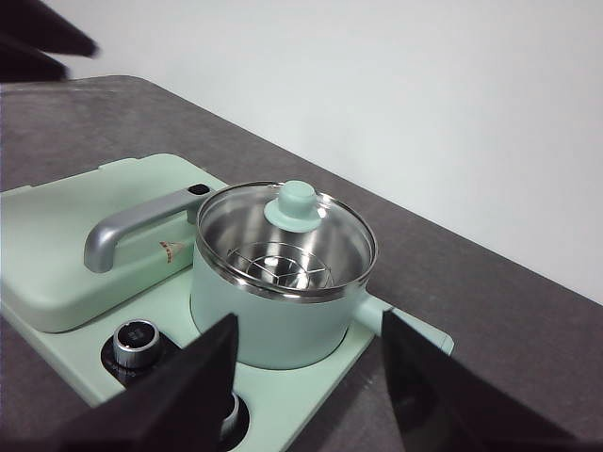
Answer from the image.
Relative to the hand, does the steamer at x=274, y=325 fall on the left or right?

left

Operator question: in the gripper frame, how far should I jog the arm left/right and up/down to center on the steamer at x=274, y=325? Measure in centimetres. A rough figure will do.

3 cm to the left, 12 cm down

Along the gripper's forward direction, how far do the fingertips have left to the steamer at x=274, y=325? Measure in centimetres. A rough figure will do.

around 17 cm

